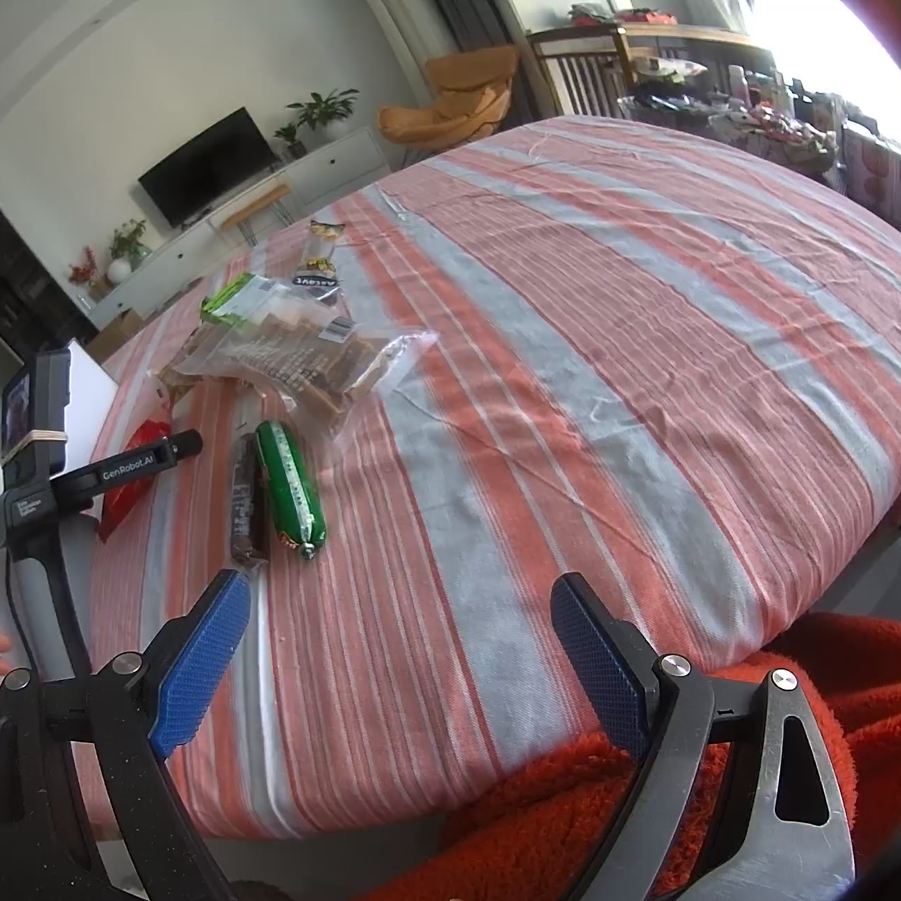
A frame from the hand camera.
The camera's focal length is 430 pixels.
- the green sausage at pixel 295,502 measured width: 0.9 in.
